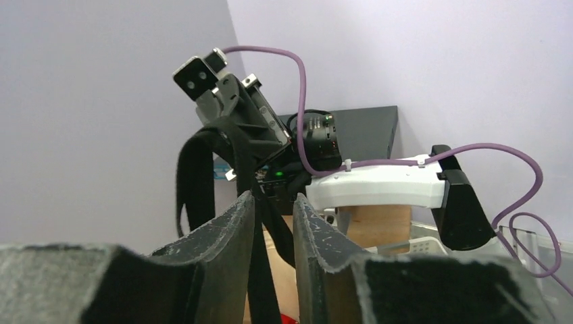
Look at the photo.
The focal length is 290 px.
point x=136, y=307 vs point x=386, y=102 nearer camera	point x=136, y=307
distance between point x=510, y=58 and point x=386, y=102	10.8 inches
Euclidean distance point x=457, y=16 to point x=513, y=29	4.2 inches
